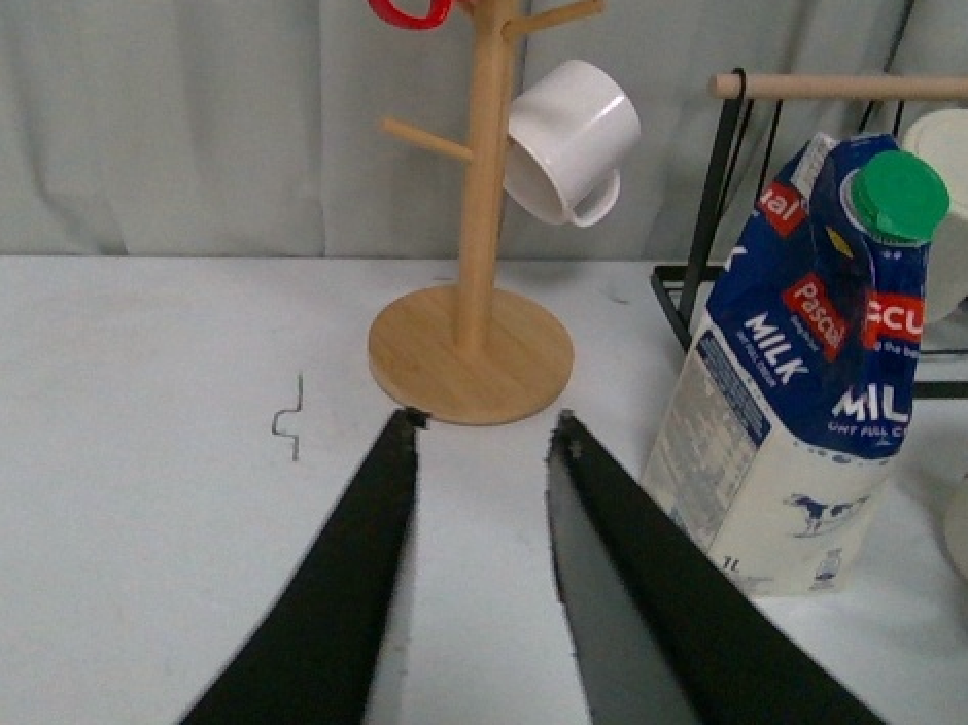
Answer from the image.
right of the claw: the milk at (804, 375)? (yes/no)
Yes.
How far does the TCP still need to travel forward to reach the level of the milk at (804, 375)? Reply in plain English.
I'd say 6.8in.
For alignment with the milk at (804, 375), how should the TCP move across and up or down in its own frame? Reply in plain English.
Go 5.9in to the right and 5.3in down.
